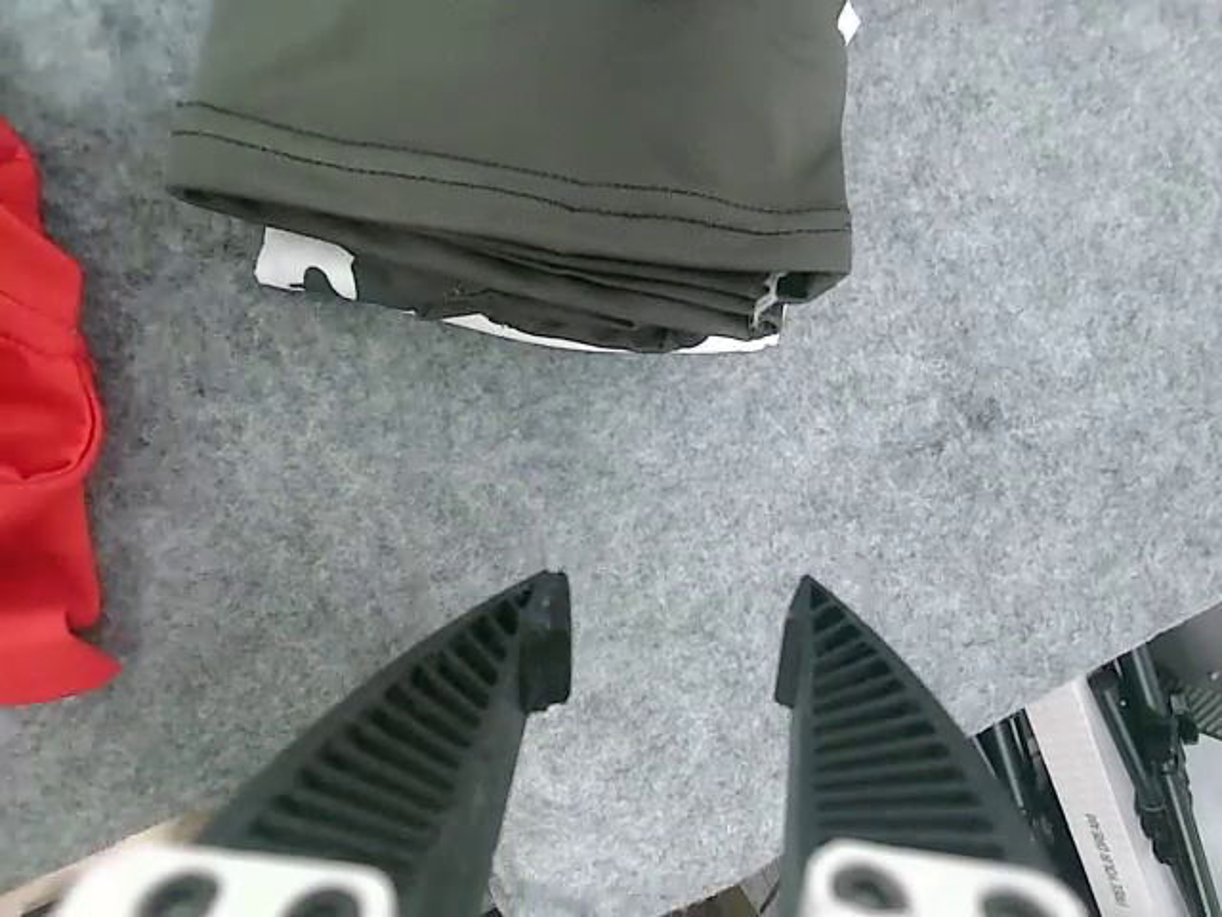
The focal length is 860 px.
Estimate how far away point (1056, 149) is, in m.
0.277
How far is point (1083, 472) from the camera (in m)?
0.287
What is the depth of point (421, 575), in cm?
24.3
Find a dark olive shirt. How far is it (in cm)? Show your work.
Pixel: (537, 115)
Opposite edges: (167, 176), (844, 176)
Apparent size = 844 - 167 = 677 px
Actual size ≈ 15.4 cm
Distance from the camera = focal length × actual size / apparent size = 860 × 15.4 / 677 = 19.6 cm
